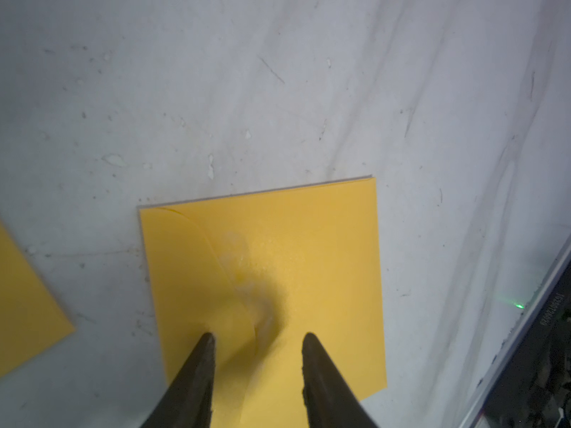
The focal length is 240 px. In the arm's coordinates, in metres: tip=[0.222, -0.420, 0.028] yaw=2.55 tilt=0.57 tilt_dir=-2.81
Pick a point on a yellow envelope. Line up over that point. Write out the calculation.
Yellow envelope: at (294, 259)
Spot straight below the gripper: (252, 333)
Offset right in the picture ~ 0.021 m
Offset up in the picture ~ 0.030 m
Picture right, in the arm's axes = (cos(yaw), sin(yaw)) = (cos(2.55), sin(2.55)) = (-0.830, 0.558)
Picture up, in the arm's axes = (-sin(yaw), cos(yaw)) = (-0.558, -0.830)
Move = offset right * picture right + offset up * picture up = 0.021 * (-0.830, 0.558) + 0.030 * (-0.558, -0.830) = (-0.034, -0.013) m
Target = tip + move = (0.222, -0.420) + (-0.034, -0.013) = (0.188, -0.433) m
Length of the move = sqrt((-0.034)**2 + (-0.013)**2) = 0.036 m
Lined up to begin with (within 0.02 m)? 0.036 >= 0.02, so no
